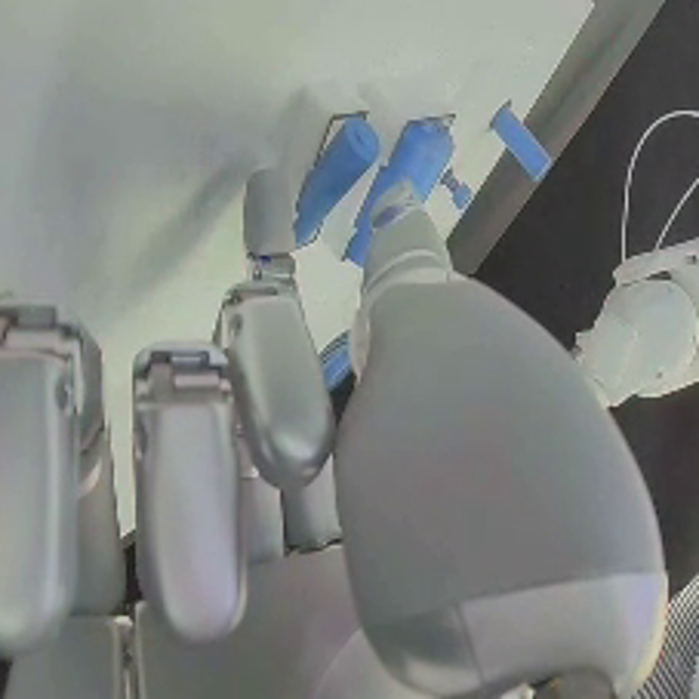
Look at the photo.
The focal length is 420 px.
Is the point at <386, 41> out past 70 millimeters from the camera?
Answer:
yes
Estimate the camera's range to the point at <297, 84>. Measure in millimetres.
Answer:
112 millimeters
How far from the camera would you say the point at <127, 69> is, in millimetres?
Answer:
73 millimeters
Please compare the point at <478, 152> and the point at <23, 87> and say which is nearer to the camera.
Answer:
the point at <23, 87>
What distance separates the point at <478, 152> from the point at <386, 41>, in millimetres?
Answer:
171 millimeters
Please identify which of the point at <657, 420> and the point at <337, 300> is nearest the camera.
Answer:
the point at <337, 300>
